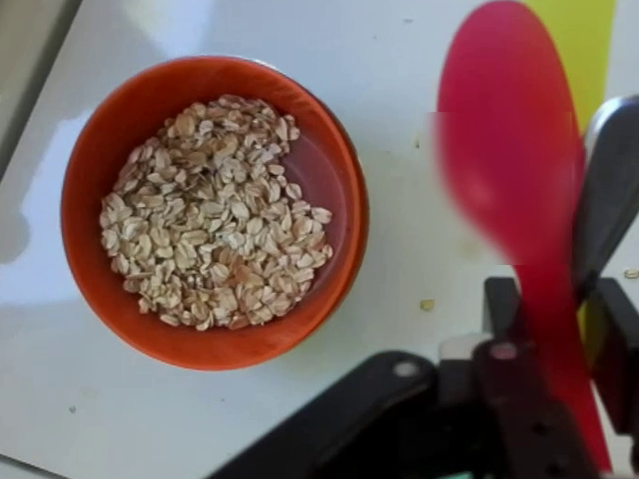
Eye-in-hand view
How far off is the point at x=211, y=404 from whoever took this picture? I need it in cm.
34.6
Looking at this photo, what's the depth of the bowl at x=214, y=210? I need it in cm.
30.6
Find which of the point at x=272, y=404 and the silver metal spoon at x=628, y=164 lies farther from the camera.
point at x=272, y=404
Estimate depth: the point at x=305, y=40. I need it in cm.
34.5
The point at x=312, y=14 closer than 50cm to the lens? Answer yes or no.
yes
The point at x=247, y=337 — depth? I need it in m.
0.297
